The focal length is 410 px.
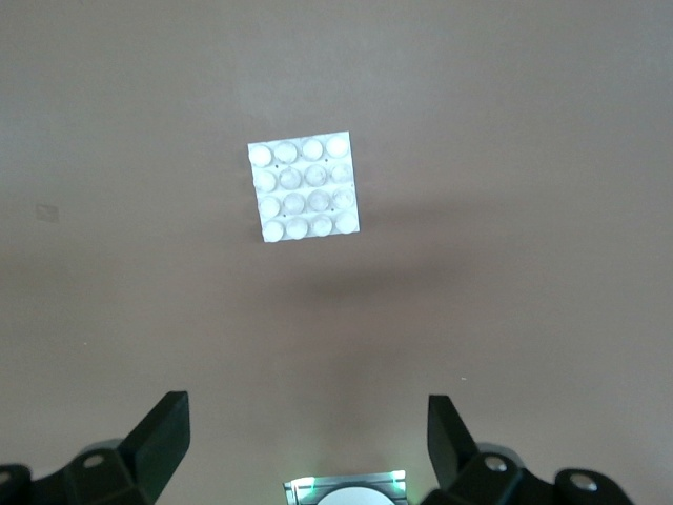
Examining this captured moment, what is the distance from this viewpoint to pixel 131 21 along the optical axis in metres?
0.476

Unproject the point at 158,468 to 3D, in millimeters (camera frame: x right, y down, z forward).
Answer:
(-56, 66, 124)

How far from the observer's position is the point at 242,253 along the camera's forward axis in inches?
21.99

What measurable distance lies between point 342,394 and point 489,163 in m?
0.392

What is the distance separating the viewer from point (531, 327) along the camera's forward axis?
587 mm

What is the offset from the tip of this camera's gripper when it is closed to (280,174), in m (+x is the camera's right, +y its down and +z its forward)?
(-0.063, -0.160, 0.348)

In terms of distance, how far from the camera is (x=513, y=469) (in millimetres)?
100

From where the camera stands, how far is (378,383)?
0.614 meters

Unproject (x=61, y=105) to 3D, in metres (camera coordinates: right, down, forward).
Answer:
(-0.347, -0.186, 0.504)

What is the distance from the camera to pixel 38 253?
559 millimetres

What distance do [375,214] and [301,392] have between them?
0.970 feet

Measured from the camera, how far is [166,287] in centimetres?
57.2

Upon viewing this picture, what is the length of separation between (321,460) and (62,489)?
617mm

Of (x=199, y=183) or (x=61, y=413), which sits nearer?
(x=199, y=183)

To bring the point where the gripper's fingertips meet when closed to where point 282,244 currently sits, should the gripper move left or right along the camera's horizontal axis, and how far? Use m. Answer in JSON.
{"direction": "left", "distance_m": 0.066}

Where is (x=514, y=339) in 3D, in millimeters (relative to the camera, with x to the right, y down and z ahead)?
(257, 125, 593)

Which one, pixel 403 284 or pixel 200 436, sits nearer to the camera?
pixel 403 284

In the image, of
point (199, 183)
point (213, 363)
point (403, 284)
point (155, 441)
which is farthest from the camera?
point (213, 363)

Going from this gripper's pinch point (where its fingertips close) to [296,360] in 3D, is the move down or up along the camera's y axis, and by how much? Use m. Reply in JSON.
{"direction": "down", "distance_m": 0.098}

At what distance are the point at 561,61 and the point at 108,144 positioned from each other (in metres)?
0.571

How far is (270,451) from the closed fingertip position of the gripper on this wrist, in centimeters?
56.0

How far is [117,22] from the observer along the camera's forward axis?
0.477m

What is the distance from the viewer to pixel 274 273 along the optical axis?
22.30 inches

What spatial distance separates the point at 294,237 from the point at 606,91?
0.428 metres

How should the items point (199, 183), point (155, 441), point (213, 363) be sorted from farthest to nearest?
point (213, 363), point (199, 183), point (155, 441)

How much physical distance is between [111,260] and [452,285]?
0.475 m

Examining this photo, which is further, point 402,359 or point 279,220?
point 402,359
